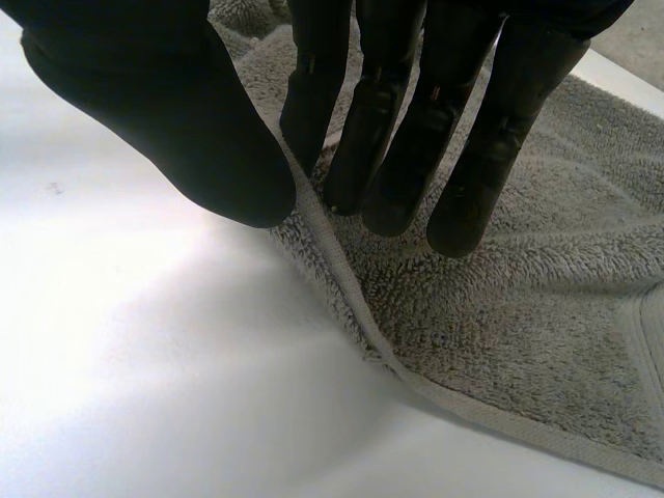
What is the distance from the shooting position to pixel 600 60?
603mm

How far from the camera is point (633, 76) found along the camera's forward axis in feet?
1.921

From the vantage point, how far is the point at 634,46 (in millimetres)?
590

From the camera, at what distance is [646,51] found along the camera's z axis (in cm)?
57.9

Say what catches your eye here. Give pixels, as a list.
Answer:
- towel (519, 311)

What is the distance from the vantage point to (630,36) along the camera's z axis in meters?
0.593
